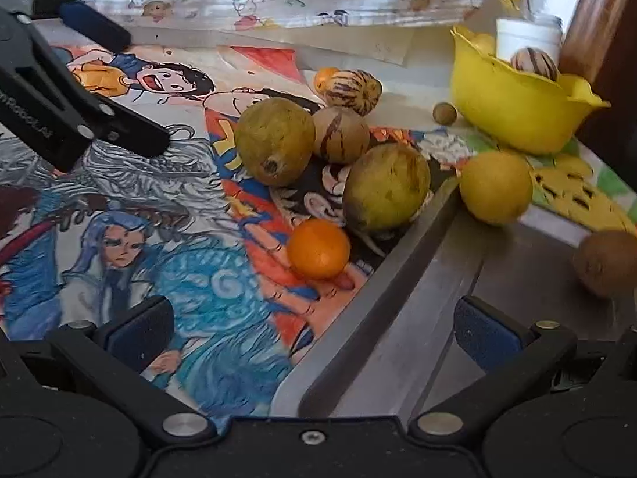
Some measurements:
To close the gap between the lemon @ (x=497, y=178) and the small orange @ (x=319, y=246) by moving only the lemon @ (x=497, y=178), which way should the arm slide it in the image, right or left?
left
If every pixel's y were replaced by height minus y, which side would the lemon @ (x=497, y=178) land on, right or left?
right
